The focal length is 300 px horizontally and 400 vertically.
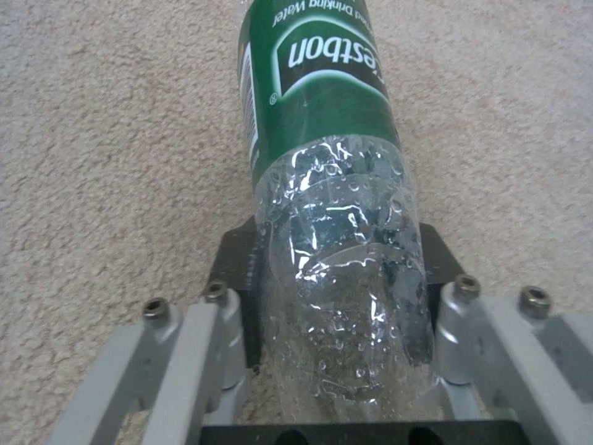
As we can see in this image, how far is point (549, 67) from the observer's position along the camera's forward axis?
19.6 cm

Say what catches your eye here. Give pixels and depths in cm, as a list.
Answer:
- bottle (337, 203): 9.2 cm

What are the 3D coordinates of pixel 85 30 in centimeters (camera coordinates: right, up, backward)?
(-11.7, 8.1, -16.5)

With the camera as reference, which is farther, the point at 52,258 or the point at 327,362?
the point at 52,258

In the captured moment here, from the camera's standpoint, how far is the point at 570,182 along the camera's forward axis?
6.52 inches

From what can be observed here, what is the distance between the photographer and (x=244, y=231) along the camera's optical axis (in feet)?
0.373

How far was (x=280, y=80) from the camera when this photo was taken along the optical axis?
0.109m

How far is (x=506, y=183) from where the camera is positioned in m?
0.162

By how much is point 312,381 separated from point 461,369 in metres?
0.043

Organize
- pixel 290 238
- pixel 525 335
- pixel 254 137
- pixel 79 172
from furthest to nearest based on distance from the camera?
pixel 79 172, pixel 254 137, pixel 290 238, pixel 525 335

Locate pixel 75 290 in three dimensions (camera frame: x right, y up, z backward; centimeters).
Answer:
(-8.9, -2.0, -12.1)

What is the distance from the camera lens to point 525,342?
67 millimetres

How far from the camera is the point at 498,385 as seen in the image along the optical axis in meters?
0.069

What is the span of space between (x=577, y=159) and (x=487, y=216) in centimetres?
7.1

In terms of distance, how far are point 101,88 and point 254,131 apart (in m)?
0.097

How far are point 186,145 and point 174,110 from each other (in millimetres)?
18

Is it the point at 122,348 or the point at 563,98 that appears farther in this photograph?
the point at 563,98

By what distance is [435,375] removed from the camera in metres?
0.093
